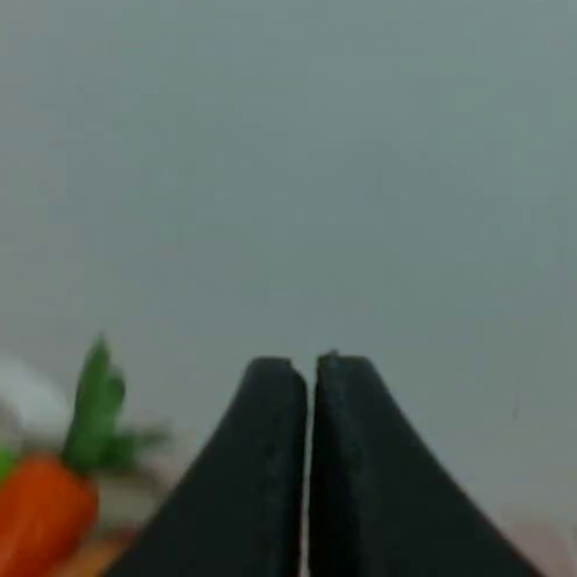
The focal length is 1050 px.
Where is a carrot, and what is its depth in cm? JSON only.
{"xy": [38, 514], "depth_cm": 39.9}
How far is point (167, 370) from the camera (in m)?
0.599
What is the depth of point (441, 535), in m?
0.078
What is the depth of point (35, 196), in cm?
55.5
